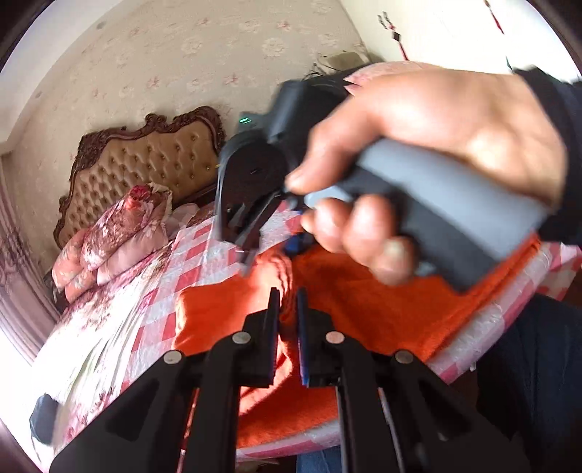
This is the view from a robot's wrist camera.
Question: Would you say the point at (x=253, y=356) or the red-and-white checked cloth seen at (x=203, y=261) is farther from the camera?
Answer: the red-and-white checked cloth seen at (x=203, y=261)

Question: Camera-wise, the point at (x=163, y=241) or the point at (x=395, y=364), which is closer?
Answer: the point at (x=395, y=364)

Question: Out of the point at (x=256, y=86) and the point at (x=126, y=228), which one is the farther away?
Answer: the point at (x=256, y=86)

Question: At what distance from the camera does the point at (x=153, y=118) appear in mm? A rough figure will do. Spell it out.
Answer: one thousand two hundred thirty-eight millimetres

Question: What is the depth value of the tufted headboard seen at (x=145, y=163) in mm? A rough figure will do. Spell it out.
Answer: one thousand three hundred sixty-eight millimetres

